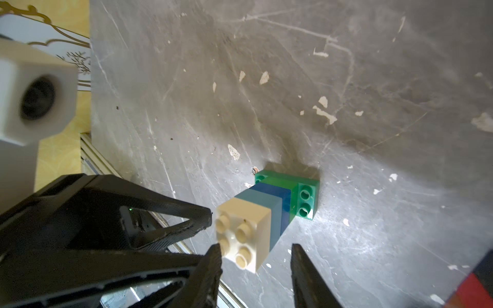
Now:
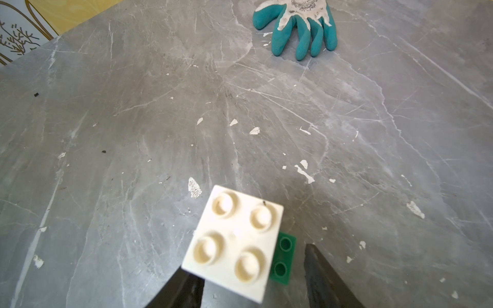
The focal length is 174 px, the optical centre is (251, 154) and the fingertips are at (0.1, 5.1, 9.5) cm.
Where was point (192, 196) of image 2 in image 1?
[235, 159]
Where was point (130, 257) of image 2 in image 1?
[218, 202]
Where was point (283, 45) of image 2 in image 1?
out of view
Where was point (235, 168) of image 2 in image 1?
[257, 127]
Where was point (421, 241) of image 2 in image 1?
[481, 164]
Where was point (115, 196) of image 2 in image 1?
[193, 168]
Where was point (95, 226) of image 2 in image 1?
[193, 187]
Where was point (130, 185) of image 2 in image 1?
[197, 159]
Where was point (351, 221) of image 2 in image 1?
[381, 155]
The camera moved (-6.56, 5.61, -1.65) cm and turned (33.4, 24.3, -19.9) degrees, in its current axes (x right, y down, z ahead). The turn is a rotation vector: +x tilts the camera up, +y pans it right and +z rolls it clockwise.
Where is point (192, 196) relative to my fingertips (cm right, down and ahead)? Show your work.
Match in image 1: (235, 159)
Lens distortion: small
With the camera's turn undone = (235, 159) rotated by (-33.4, -24.3, 19.9) degrees = (114, 261)
Disparity in x = 114 - 192 = -78 px
Pixels from centre = 114 - 251 = -137 px
Depth = (focal length · move right - pixels from centre · move ahead) / disparity = (174 · (-6.56) - (-137) · (-1.65)) / (-78) = (-1141.44 - 226.05) / (-78) = -1367.49 / (-78) = 17.5 cm
Right of the camera ≈ -6.0 cm
Down from the camera ≈ 3.9 cm
Offset = (right, down, depth) - fingertips = (-6.0, 3.9, 17.5) - (0.1, 5.1, 9.5) = (-6.1, -1.2, 8.0) cm
Between the fingers? no
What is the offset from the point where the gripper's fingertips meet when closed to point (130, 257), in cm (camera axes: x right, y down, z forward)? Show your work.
Match in image 1: (218, 202)
Lens distortion: small
With the camera's turn undone = (218, 202) rotated by (-33.4, -24.3, 19.9) degrees = (26, 345)
Disparity in x = 26 - 130 = -104 px
Pixels from centre = 26 - 251 = -225 px
Depth = (focal length · move right - pixels from centre · move ahead) / disparity = (174 · (-6.56) - (-225) · (-1.65)) / (-104) = (-1141.44 - 371.25) / (-104) = -1512.69 / (-104) = 14.5 cm
Right of the camera ≈ -10.2 cm
Down from the camera ≈ 8.0 cm
Offset = (right, down, depth) - fingertips = (-10.2, 8.0, 14.5) - (0.1, 5.1, 9.5) = (-10.3, 2.9, 5.0) cm
Between the fingers? no
